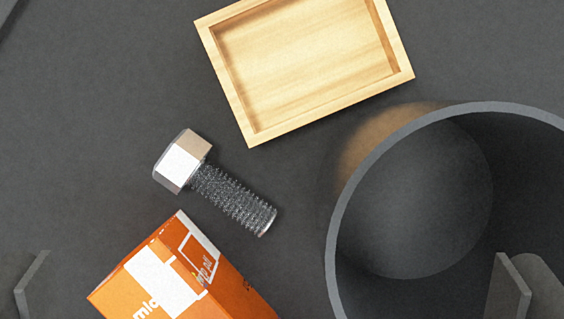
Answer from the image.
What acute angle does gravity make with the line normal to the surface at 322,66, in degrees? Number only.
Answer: 0
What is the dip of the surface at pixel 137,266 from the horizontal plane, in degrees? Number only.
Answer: 0
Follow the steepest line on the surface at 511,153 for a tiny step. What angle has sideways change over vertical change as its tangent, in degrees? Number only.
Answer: 2
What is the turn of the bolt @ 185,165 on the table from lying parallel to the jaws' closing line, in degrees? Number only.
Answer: 36
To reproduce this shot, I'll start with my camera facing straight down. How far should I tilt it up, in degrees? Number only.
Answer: 7
